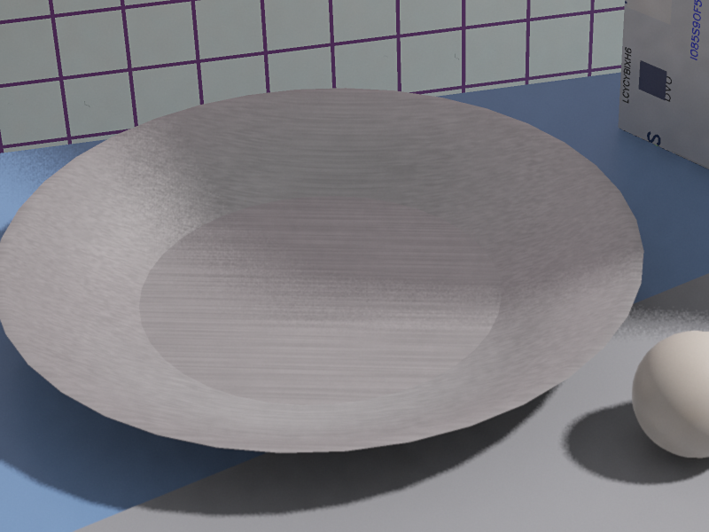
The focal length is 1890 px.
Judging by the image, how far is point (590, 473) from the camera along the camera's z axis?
52.2 centimetres

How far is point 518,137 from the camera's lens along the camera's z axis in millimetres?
634

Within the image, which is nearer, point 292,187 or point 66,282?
point 66,282

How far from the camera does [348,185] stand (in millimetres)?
640

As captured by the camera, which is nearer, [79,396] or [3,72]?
[79,396]

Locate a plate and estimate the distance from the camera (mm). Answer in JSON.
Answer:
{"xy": [318, 269], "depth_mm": 602}

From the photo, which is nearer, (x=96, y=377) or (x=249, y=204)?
(x=96, y=377)

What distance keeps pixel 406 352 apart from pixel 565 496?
7.5cm

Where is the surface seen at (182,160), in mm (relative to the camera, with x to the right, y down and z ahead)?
(-58, -36, 640)

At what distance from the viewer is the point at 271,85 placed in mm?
916

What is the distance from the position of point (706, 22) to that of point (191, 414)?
0.23 m

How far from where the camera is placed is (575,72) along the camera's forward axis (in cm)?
94.7

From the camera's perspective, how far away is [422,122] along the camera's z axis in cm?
65.0

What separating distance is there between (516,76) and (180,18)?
0.567 ft

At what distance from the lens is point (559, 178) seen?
2.021ft

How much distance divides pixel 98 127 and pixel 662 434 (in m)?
0.46

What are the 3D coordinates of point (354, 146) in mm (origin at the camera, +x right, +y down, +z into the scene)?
(0, -41, 649)

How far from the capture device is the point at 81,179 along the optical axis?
0.62 m
